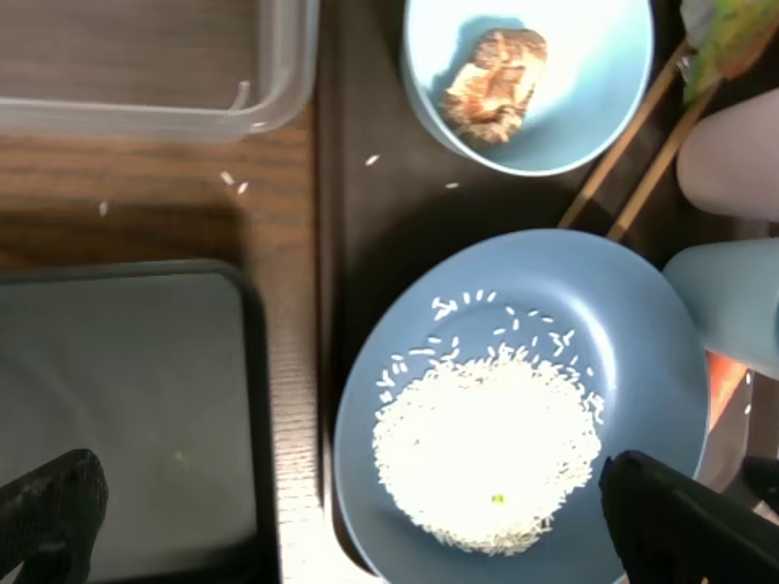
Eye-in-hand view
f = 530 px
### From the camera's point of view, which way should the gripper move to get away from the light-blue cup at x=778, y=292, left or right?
left

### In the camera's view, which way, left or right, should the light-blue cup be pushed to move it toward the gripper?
left

